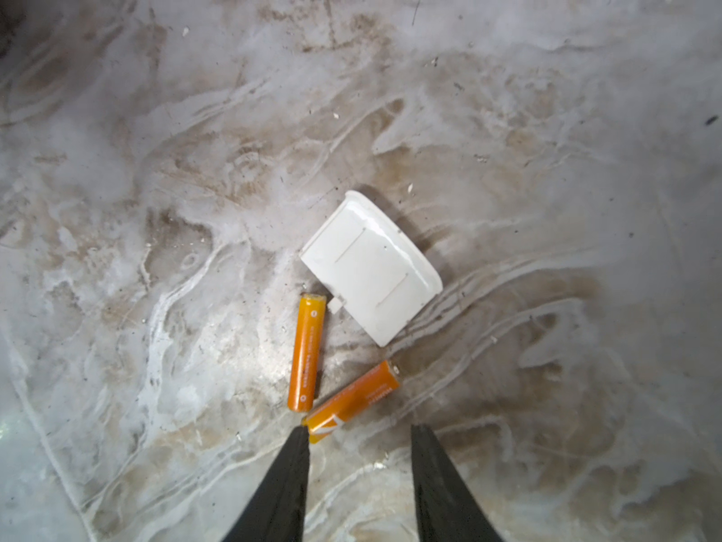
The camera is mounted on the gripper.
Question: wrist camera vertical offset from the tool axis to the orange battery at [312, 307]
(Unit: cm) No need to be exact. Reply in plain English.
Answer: Just 2 centimeters up.

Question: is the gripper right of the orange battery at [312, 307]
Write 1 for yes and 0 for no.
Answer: 1

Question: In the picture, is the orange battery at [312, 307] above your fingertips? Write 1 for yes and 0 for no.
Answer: 1.

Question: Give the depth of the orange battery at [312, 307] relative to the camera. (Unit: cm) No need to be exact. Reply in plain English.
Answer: 12 centimeters.

